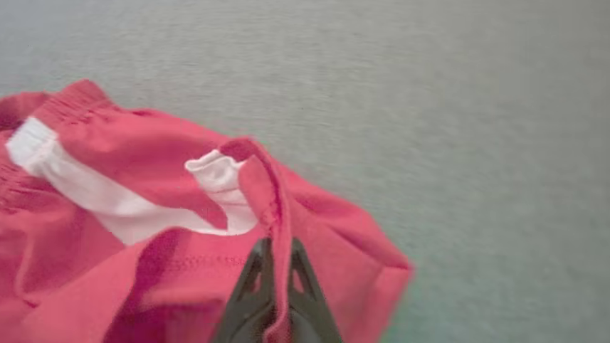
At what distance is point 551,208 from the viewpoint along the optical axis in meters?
0.19

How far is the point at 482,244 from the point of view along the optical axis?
17.5 centimetres

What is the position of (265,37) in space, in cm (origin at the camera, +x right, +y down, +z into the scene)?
(-2.7, -9.0, 25.1)

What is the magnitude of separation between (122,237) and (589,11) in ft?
1.11

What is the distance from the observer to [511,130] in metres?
0.21

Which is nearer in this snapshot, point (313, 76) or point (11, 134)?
point (11, 134)

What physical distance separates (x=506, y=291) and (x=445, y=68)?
0.451 ft

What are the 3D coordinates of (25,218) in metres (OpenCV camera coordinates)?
(-0.125, 0.020, 0.144)

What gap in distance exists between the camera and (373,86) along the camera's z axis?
0.23 metres

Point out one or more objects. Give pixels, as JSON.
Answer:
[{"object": "garment", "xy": [100, 257]}]

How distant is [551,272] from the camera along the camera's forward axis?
169mm

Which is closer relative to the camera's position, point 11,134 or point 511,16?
point 11,134

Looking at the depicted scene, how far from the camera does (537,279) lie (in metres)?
0.17

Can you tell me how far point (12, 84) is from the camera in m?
0.23

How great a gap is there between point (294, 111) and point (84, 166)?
4.62 inches

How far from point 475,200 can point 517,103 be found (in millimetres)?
73

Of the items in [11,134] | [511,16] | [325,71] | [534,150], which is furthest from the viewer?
[511,16]

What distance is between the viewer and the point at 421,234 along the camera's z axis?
0.18m
